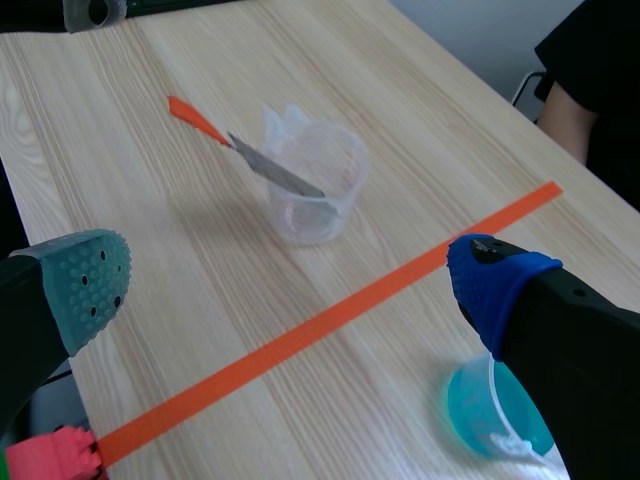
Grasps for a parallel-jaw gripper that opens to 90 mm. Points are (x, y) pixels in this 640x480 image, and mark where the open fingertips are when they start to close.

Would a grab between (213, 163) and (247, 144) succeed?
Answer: No

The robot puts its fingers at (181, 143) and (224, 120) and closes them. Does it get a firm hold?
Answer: Yes

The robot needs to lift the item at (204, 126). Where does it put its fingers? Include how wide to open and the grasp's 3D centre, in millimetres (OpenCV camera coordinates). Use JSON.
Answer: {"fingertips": [[188, 138], [217, 124]], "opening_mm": 38, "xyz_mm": [-136, -119, 436]}

